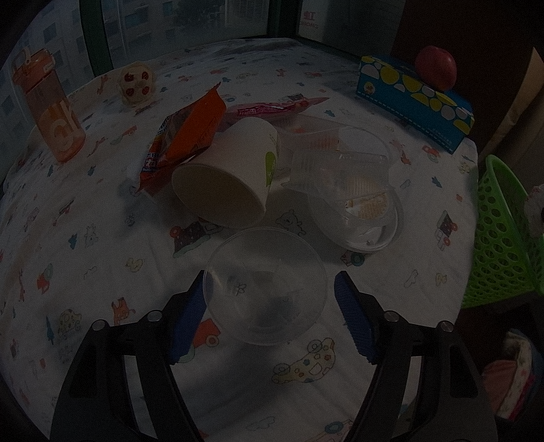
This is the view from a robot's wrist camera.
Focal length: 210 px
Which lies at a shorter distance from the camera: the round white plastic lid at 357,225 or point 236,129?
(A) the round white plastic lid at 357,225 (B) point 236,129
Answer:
(A) the round white plastic lid at 357,225
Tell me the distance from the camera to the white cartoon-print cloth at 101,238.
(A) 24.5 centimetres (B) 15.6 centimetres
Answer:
(B) 15.6 centimetres
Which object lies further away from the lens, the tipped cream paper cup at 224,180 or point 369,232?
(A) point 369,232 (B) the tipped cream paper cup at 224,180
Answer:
(A) point 369,232
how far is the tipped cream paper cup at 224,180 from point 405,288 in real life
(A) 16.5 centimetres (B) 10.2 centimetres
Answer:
(A) 16.5 centimetres
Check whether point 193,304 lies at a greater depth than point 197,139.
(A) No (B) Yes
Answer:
(A) No
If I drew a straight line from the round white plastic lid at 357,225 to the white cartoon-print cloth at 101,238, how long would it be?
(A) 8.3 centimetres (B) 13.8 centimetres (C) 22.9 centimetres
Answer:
(C) 22.9 centimetres
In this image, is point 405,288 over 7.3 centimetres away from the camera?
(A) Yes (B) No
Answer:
(A) Yes
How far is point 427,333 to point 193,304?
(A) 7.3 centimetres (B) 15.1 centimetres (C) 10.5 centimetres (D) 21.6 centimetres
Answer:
(C) 10.5 centimetres
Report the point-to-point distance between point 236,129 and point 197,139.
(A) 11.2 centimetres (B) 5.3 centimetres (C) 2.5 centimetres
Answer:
(B) 5.3 centimetres
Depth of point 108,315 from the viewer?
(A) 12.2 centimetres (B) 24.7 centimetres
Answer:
(A) 12.2 centimetres
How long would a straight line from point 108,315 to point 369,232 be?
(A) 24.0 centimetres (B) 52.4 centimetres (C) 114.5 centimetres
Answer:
(A) 24.0 centimetres
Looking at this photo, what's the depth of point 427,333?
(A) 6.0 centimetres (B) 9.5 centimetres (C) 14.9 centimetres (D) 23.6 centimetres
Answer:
(A) 6.0 centimetres
